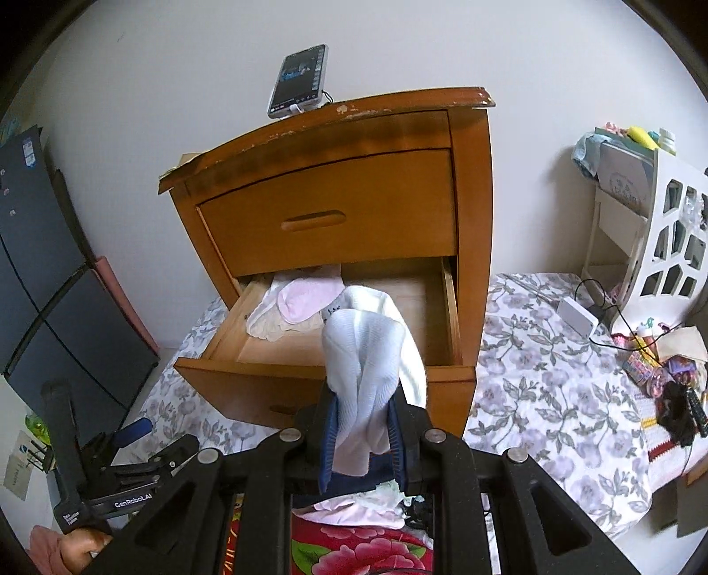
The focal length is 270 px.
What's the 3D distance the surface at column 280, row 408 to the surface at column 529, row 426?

Going straight from the surface at column 280, row 408 to the surface at column 529, row 426 covers 16.7 in.

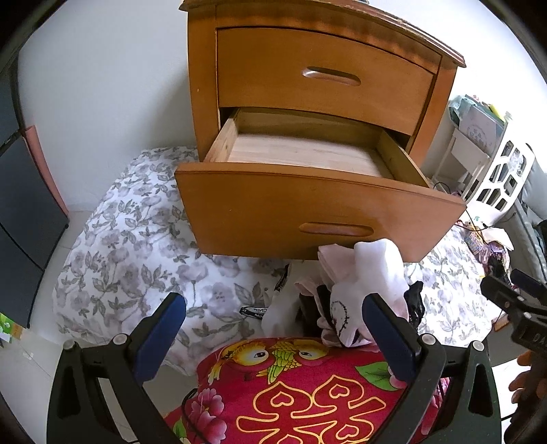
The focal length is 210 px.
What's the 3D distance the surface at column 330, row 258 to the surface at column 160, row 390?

Going straight from the surface at column 330, row 258 to the surface at column 160, row 390 covers 14.6 in.

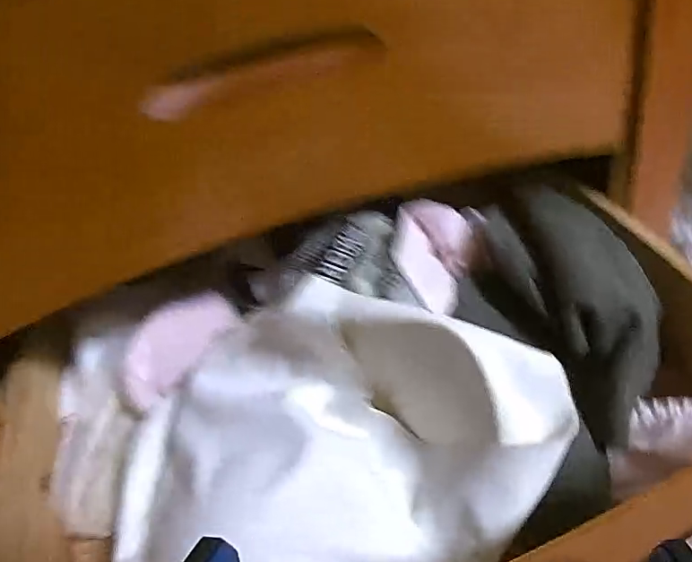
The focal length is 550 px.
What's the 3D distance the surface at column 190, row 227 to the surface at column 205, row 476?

Going straight from the surface at column 190, row 227 to the surface at column 205, row 476 covers 4.0 in.

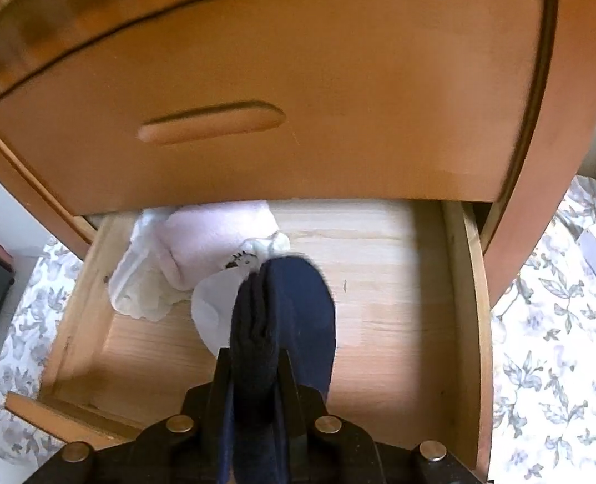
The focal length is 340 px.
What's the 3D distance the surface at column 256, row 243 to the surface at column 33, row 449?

Going straight from the surface at column 256, row 243 to the surface at column 33, row 449 covers 22.7 in.

